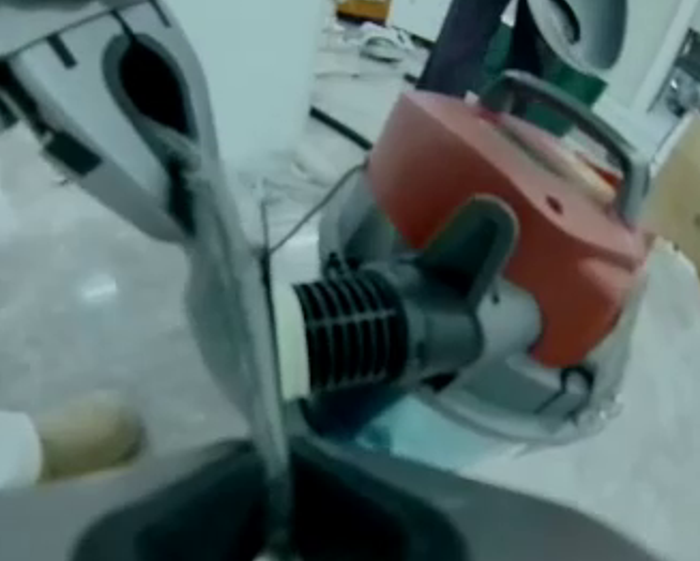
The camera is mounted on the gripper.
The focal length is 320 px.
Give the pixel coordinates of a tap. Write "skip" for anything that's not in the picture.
skip
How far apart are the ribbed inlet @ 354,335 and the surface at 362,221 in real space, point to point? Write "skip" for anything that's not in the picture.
Just about 11.0 centimetres.
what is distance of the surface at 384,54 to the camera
222.8 centimetres or so.
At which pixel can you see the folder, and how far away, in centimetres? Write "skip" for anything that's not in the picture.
skip
